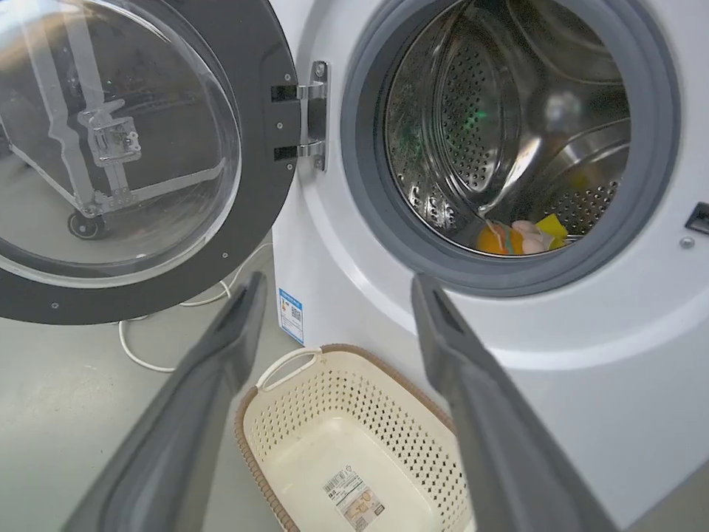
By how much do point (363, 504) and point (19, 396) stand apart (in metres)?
0.661

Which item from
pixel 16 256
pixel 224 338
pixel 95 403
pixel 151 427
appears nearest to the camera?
pixel 151 427

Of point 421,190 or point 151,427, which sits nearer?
point 151,427

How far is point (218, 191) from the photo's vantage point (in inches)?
14.87

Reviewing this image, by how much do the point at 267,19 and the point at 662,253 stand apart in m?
0.437

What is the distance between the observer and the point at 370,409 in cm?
60.8

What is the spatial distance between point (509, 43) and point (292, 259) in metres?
0.532

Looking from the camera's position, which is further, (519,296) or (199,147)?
(519,296)

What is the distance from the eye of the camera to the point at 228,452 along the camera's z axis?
22.50 inches

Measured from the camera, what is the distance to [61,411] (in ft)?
1.994

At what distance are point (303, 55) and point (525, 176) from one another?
490 mm

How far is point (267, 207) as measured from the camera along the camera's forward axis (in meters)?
0.497

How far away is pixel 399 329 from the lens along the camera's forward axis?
527mm

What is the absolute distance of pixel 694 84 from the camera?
253mm

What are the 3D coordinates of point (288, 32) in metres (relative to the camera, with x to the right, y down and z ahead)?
(-0.083, -0.296, 0.445)

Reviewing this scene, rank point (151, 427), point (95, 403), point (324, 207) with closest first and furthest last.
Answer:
point (151, 427)
point (324, 207)
point (95, 403)

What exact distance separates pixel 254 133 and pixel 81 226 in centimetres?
21.5

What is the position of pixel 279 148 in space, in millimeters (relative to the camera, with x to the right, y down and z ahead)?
(-98, -154, 466)

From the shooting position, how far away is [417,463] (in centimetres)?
55.4

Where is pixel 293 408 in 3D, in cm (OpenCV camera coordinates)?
(-9.9, 23.2, 58.3)

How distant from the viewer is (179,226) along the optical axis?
379mm

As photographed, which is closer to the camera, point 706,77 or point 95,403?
point 706,77

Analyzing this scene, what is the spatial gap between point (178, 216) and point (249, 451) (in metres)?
0.295
